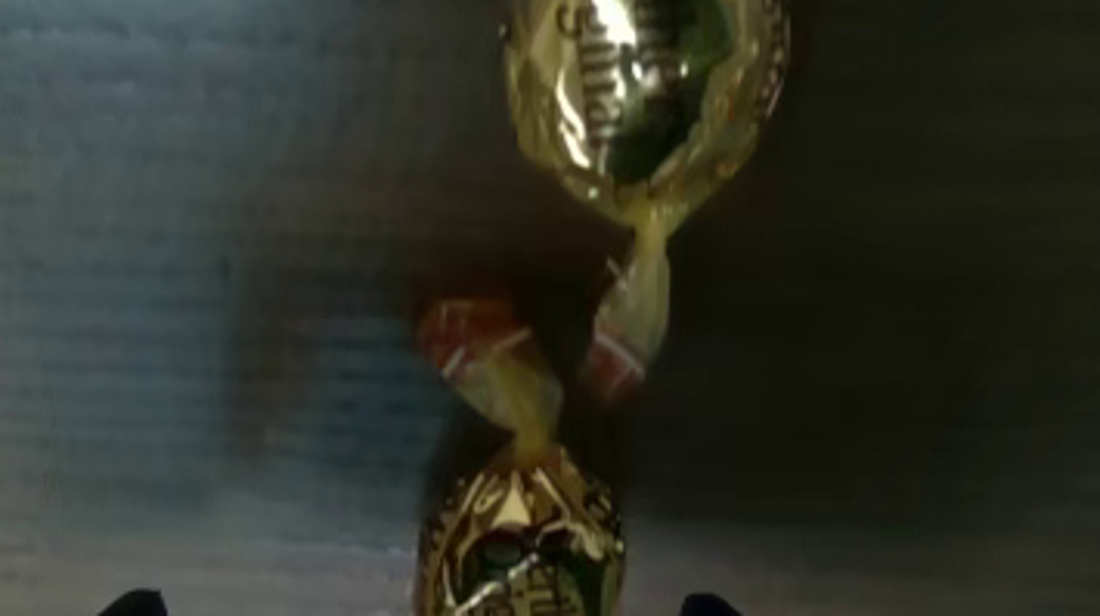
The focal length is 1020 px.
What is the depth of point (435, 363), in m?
0.10
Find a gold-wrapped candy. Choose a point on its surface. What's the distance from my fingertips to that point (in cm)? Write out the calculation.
Where the fingertips would meet: pixel (433, 596), depth ≈ 9.9 cm
Gold-wrapped candy: pixel (522, 533), depth ≈ 9.7 cm
Ahead = object depth - fingertip depth = 9.7 - 9.9 = -0.2 cm
Right of the fingertips ≈ 0.8 cm
Down from the fingertips ≈ -0.7 cm
Straight-line distance = √(ahead² + right² + down²) = √((-0.2)² + 0.8² + (-0.7)²) = 1.1 cm
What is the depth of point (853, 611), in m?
0.12
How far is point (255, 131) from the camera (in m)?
0.09
